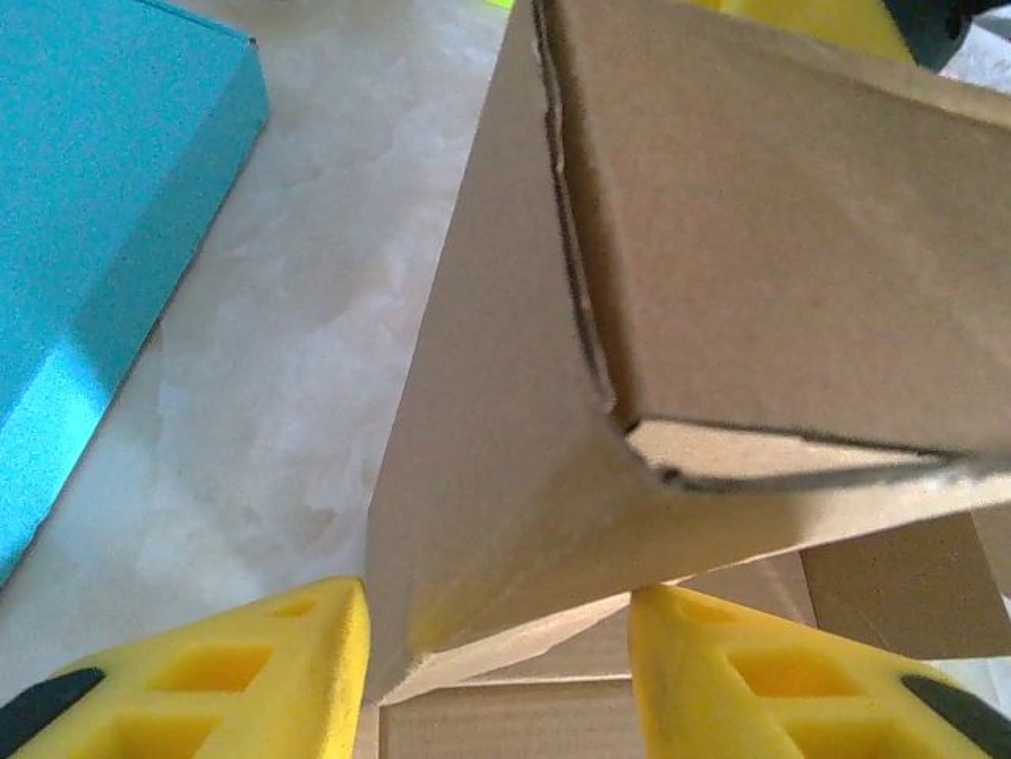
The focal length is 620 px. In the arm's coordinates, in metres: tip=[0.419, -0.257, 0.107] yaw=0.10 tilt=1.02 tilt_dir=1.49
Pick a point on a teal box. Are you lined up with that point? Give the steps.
Teal box: at (135, 98)
Where the gripper would land if it went straight down: (500, 611)
Gap right in the image ≈ -0.104 m
Gap up in the image ≈ 0.154 m
Image right, in the arm's axes = (cos(yaw), sin(yaw)) = (cos(0.10), sin(0.10)) = (0.995, 0.100)
Image up, in the arm's axes = (-sin(yaw), cos(yaw)) = (-0.100, 0.995)
Move = gap right × image right + gap up × image up = -0.104 × (0.995, 0.100) + 0.154 × (-0.100, 0.995) = (-0.119, 0.143) m
New position = tip + move = (0.419, -0.257) + (-0.119, 0.143) = (0.300, -0.114) m
Distance to move = √((-0.119)² + 0.143²) = 0.186 m
Lined up (within 0.02 m)? 0.186 ≥ 0.02, so no
